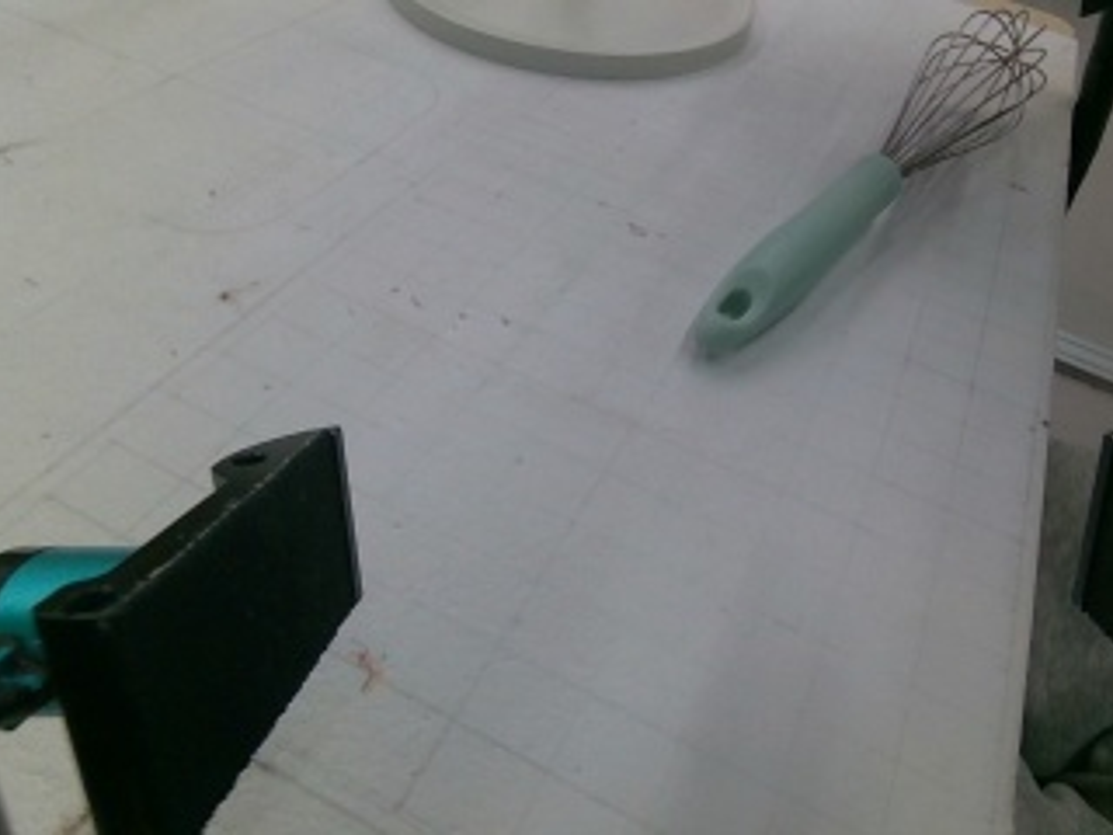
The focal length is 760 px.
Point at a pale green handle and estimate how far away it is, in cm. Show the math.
Location: (791, 259)
Opposite edges: (773, 232), (820, 279)
Span in the image = sqrt((820 - 773)**2 + (279 - 232)**2) = 66 px
Real span ~ 2.4 cm
Distance = focal length * real span / span in the image = 760 * 2.4 / 66 = 27.6 cm
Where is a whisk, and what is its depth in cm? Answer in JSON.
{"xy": [979, 78], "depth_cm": 45.2}
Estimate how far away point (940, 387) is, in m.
0.264
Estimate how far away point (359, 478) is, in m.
0.205
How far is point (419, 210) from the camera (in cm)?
28.6
